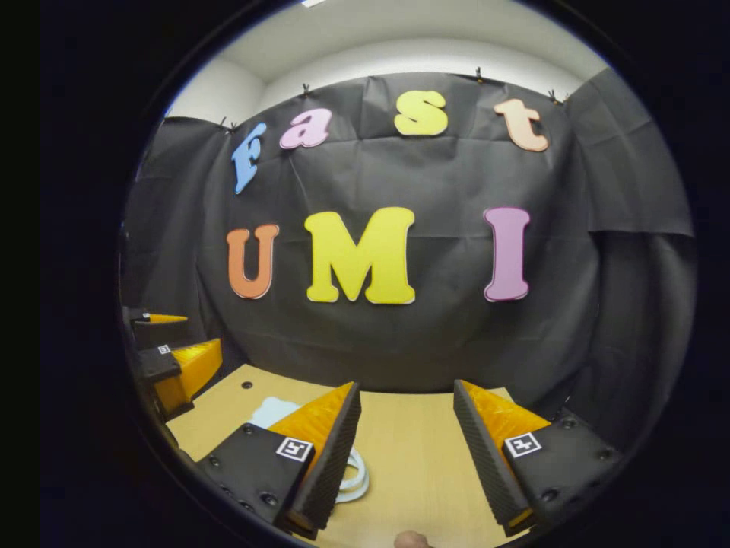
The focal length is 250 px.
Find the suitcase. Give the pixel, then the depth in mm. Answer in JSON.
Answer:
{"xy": [272, 411], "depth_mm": 643}

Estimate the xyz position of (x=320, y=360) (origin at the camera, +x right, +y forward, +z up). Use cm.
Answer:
(-17.4, 82.1, -35.4)

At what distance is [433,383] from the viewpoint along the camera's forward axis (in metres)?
0.720

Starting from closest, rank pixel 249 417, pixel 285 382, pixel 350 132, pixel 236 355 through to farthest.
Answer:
pixel 249 417 → pixel 350 132 → pixel 285 382 → pixel 236 355

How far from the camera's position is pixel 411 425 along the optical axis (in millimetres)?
567

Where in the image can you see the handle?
(357, 472)

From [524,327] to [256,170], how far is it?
126.0 centimetres

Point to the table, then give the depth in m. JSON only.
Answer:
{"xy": [405, 457], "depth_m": 0.434}

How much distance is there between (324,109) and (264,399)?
1.282 meters

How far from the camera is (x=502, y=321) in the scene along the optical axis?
651 mm

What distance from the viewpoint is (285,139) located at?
2.667ft

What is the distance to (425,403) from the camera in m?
0.671

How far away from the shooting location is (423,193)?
0.687 metres

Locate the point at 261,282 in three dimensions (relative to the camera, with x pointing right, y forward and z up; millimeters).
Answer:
(-416, 894, -37)

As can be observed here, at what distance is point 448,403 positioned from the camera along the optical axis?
0.653 metres

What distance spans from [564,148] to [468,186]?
0.487 meters

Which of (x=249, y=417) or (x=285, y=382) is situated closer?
(x=249, y=417)

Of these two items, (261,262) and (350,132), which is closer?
(350,132)

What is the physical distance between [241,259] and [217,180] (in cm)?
52.7

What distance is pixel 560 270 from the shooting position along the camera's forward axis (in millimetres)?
608
